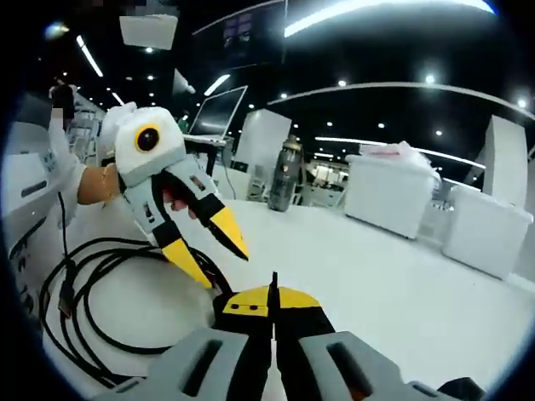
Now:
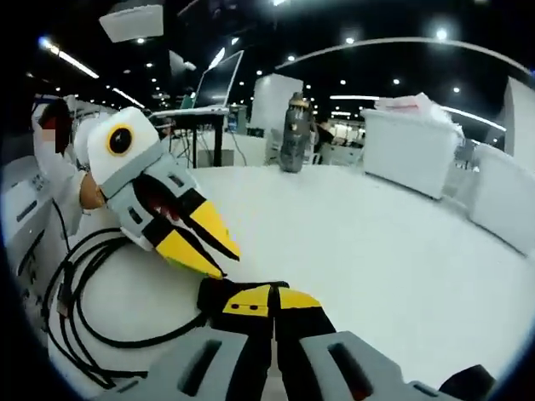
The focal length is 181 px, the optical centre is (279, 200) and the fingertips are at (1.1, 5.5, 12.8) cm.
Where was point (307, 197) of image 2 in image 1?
[296, 234]
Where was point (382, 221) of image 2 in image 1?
[363, 256]
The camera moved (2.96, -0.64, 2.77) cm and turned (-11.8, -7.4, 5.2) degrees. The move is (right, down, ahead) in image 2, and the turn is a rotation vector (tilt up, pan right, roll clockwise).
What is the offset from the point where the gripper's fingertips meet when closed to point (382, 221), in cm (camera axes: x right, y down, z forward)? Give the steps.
Same point in image 1: (363, 256)
Lens distortion: too large to triangulate
Depth by eye ~ 27.0 cm
Right of the camera ~ 17.7 cm
Down from the camera ~ 3.6 cm
From the fingertips = (right, down, depth) - fingertips = (17.7, 3.6, 27.0) - (1.1, 5.5, 12.8) = (16.6, -1.9, 14.2) cm
Would the fingertips close on that exact spot? no
